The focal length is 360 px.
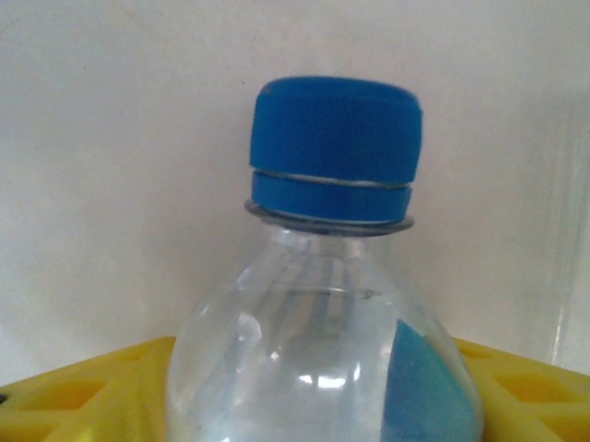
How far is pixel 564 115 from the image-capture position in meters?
0.09

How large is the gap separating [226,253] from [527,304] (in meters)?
0.09

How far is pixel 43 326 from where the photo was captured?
0.345 ft

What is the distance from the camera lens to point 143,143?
0.308 feet

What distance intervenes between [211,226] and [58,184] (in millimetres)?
42

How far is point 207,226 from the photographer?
0.10 meters

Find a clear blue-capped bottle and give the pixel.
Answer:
[332,276]

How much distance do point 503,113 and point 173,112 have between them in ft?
0.28

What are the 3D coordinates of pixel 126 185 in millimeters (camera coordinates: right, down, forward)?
(-45, -9, 96)

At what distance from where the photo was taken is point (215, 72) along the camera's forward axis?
9.0cm

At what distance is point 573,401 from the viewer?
0.201 feet

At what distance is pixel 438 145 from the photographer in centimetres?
9.3

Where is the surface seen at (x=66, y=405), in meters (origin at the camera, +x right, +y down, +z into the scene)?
(-0.045, 0.036, 0.070)

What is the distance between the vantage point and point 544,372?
70 mm

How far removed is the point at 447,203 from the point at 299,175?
0.05 meters
